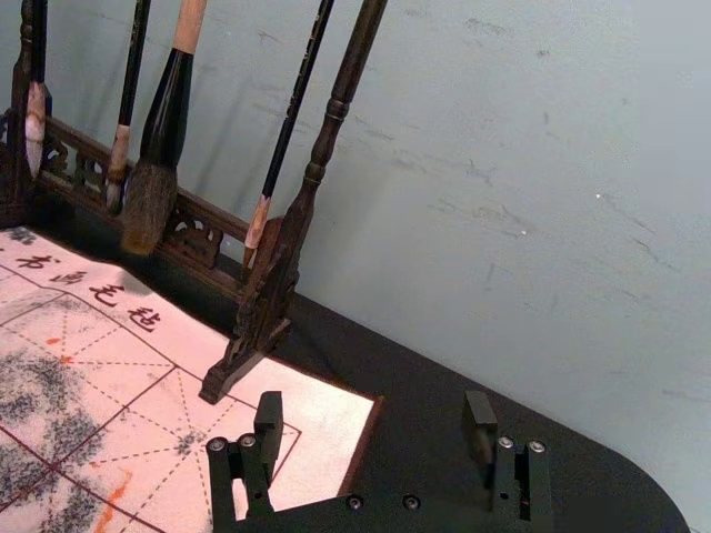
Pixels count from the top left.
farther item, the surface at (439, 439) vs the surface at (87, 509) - the surface at (439, 439)
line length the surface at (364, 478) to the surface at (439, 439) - 3 in
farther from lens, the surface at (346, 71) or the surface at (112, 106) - the surface at (112, 106)
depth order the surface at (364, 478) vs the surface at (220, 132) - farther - the surface at (220, 132)
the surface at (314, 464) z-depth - 11 in
